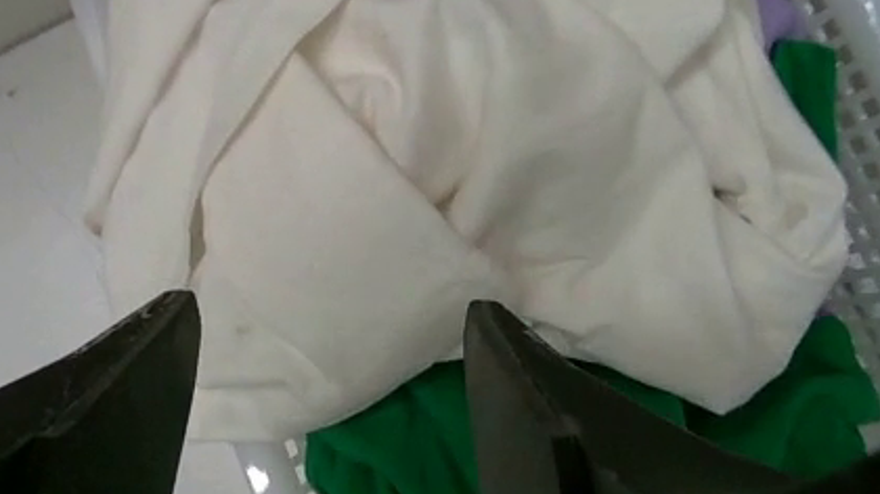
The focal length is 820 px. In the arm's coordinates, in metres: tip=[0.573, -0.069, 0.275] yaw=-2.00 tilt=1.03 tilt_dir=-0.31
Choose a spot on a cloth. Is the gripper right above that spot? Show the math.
Cloth: at (409, 95)
Spot straight below the gripper: (398, 326)
Error right in the picture ≈ 0.004 m
Error up in the picture ≈ 0.065 m
Picture right, in the arm's axes = (cos(yaw), sin(yaw)) = (cos(-2.00), sin(-2.00)) = (-0.416, -0.909)
Picture up, in the arm's axes = (-sin(yaw), cos(yaw)) = (0.909, -0.416)
Move = error right * picture right + error up * picture up = 0.004 * (-0.416, -0.909) + 0.065 * (0.909, -0.416) = (0.057, -0.031) m
New position = tip + move = (0.573, -0.069) + (0.057, -0.031) = (0.630, -0.100) m
Length of the move = sqrt(0.057^2 + (-0.031)^2) = 0.065 m
Lined up (within 0.02 m)? 0.065 >= 0.02, so no
